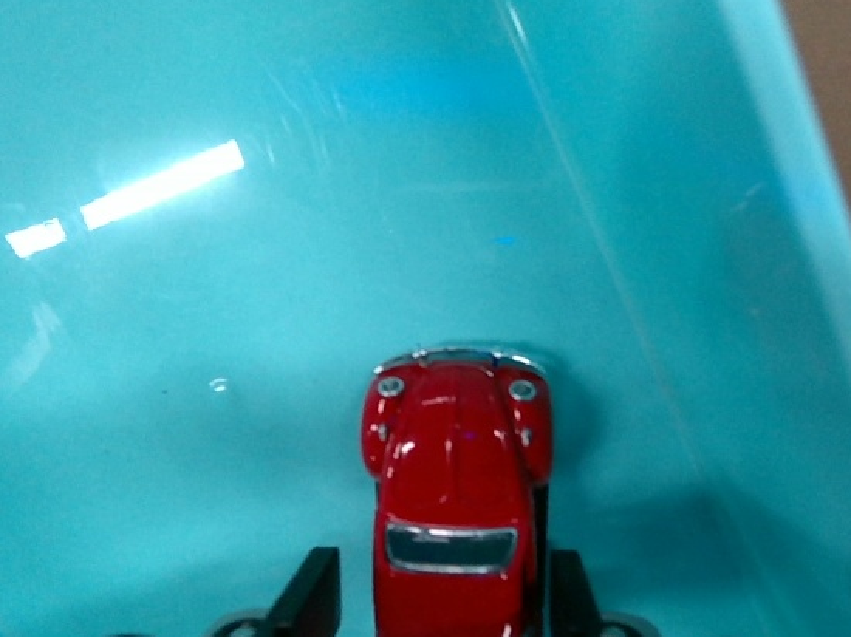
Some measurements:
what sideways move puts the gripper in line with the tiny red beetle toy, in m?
right: 0.004 m
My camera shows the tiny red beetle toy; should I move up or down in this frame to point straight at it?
up
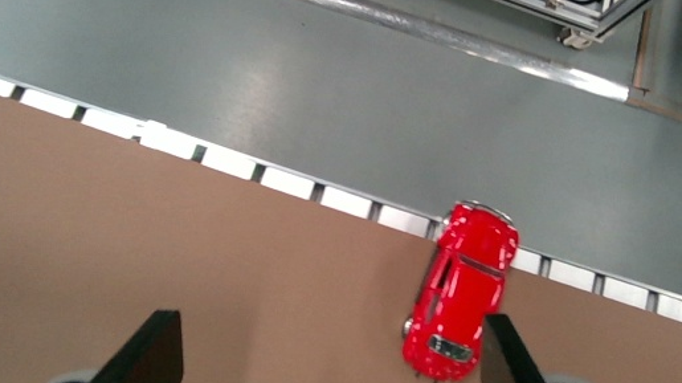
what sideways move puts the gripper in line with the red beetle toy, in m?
right: 0.066 m
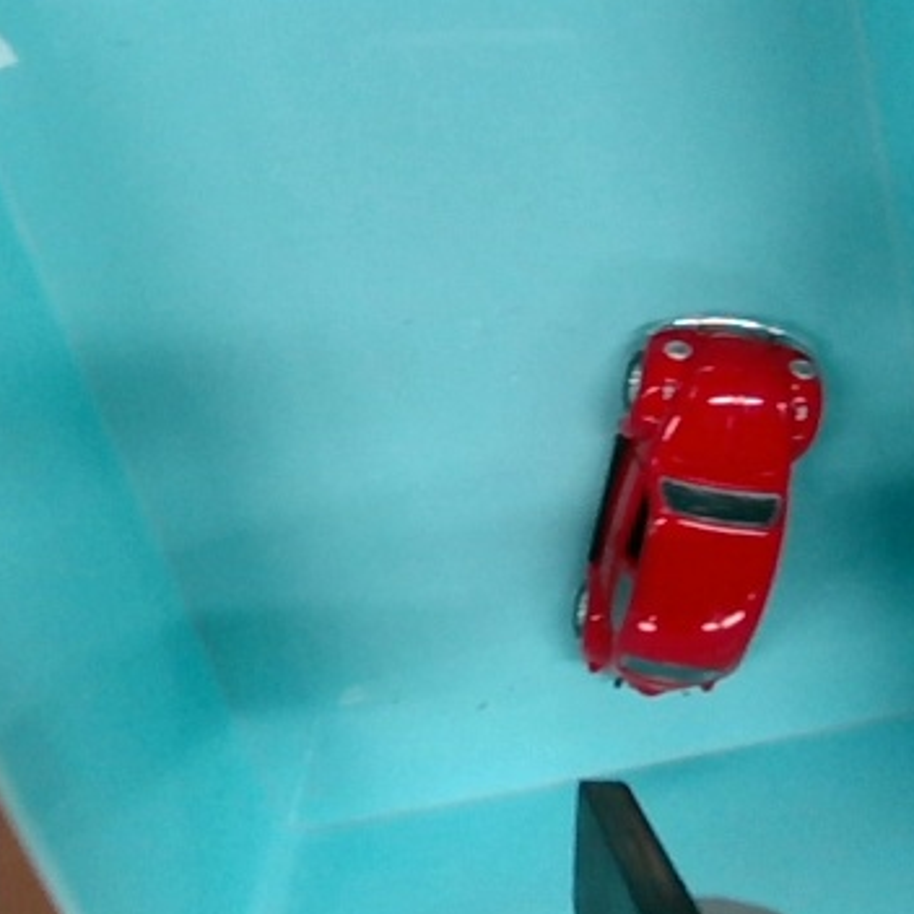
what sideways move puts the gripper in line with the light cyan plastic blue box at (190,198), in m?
left: 0.033 m
